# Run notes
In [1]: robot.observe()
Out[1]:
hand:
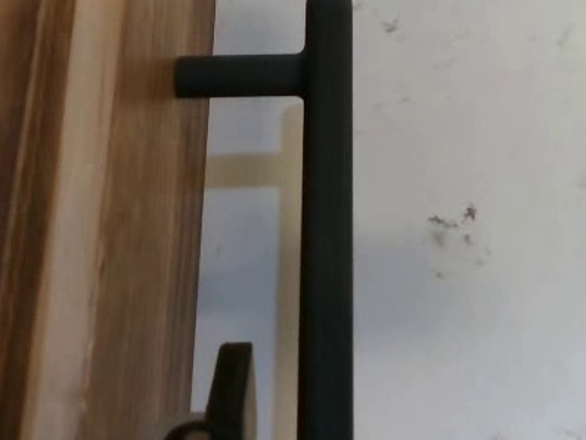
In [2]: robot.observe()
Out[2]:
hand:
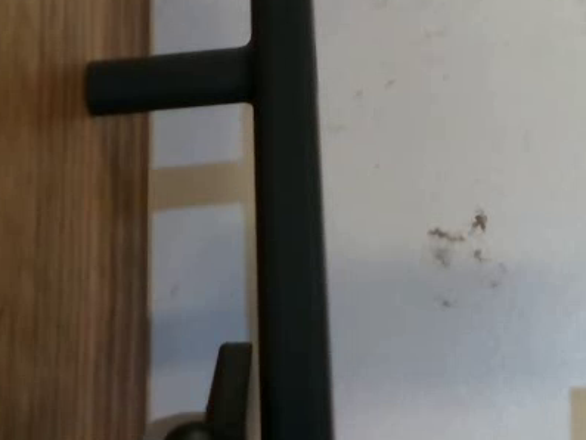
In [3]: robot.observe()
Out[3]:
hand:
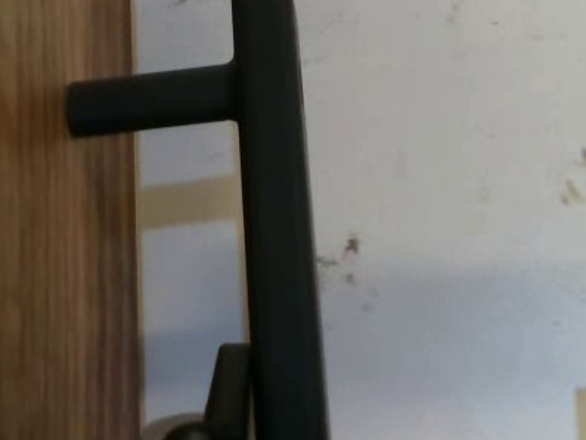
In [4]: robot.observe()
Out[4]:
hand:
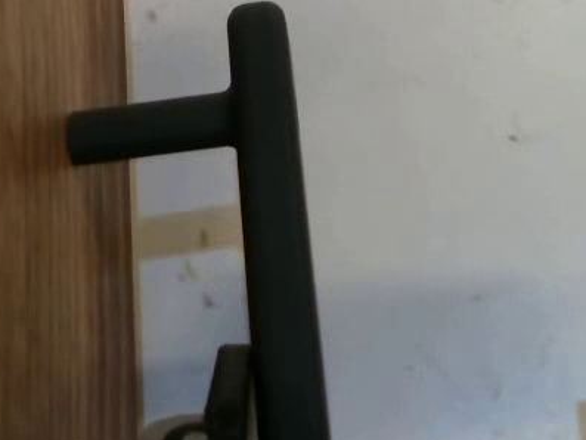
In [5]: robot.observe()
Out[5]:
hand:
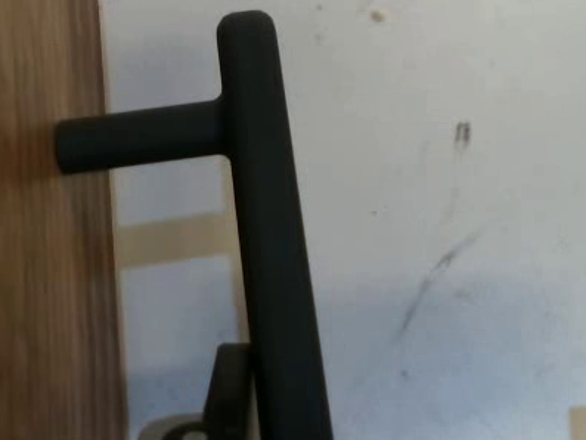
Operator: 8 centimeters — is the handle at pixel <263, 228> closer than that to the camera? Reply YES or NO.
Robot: NO.
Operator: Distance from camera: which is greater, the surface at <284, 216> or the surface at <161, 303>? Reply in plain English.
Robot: the surface at <161, 303>
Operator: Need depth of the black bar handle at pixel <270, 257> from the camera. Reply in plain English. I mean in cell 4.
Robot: Approximately 17.9 centimeters.
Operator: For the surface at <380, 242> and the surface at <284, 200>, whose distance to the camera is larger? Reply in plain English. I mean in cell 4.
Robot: The surface at <380, 242> is further.
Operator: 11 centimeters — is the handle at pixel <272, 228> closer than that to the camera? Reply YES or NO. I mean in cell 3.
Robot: NO.
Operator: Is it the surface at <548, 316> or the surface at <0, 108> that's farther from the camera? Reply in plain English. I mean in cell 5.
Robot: The surface at <548, 316> is the more distant one.
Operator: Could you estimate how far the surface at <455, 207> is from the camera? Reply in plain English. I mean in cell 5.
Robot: 26.8 centimeters or so.
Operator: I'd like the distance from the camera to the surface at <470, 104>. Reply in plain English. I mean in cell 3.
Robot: Depth: 26.9 centimeters.
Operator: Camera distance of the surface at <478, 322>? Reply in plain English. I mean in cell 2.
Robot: 25.2 centimeters from the camera.
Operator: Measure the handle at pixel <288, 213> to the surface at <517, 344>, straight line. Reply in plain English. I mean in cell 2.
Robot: roughly 9.0 centimeters
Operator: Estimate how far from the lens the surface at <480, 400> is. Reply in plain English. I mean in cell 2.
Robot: It's about 24.5 centimeters away.
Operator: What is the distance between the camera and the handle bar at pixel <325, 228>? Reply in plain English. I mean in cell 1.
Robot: Roughly 25.2 centimeters.
